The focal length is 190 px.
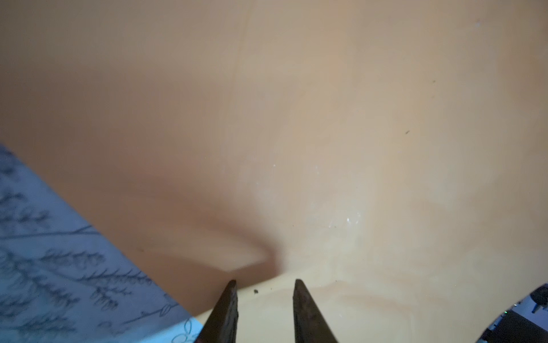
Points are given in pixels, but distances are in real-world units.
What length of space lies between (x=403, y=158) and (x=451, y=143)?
0.151 feet

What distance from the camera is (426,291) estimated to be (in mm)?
185

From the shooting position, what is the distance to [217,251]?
0.08 meters

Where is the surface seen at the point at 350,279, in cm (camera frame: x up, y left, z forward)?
(-6.2, -5.7, 12.8)

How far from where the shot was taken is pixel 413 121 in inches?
4.23

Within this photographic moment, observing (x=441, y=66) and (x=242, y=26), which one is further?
(x=441, y=66)

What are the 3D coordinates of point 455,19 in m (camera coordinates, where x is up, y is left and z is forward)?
(0.075, -0.095, 0.096)

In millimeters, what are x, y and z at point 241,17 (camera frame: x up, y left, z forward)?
(49, 8, 62)

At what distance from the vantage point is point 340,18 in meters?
0.07

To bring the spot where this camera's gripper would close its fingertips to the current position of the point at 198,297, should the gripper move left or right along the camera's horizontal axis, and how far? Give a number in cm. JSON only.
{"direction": "left", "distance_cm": 2.9}

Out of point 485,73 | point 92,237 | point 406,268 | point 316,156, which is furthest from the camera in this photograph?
point 406,268

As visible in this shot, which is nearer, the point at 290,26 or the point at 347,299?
the point at 290,26

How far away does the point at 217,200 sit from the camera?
75 mm

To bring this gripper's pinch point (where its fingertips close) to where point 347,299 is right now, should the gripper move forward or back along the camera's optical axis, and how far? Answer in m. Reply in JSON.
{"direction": "forward", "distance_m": 0.039}

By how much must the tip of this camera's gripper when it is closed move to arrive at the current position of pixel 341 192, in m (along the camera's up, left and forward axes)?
(0.044, -0.040, 0.005)

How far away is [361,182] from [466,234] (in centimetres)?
16.6

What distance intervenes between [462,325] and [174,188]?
41.0cm

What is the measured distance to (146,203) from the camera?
0.216ft

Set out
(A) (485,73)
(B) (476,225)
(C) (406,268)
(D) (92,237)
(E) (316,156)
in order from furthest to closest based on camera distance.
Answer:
1. (B) (476,225)
2. (C) (406,268)
3. (A) (485,73)
4. (E) (316,156)
5. (D) (92,237)

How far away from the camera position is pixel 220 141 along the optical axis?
0.07 meters

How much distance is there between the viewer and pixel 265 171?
79 mm

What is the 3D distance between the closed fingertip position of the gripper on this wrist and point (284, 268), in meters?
0.01

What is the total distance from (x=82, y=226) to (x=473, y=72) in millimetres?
204

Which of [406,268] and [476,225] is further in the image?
[476,225]

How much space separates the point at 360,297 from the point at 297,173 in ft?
0.37

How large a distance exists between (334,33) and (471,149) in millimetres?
144

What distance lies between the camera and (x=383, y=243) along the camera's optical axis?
0.432 ft
